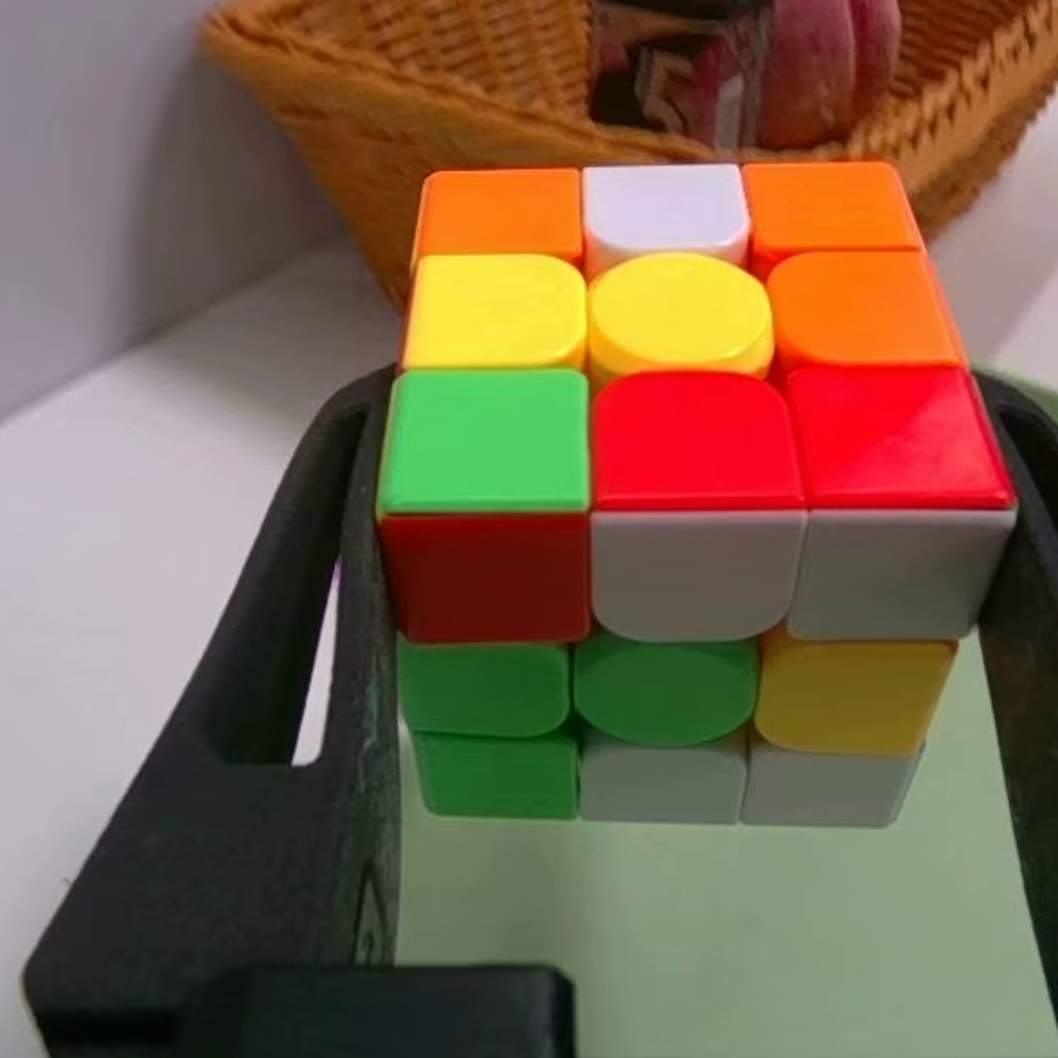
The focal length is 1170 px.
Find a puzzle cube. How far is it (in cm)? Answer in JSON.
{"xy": [699, 497], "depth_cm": 10.0}
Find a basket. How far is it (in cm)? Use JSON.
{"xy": [427, 6], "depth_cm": 37.4}
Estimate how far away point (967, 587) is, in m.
0.106
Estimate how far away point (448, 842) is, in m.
0.210
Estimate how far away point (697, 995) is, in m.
0.185
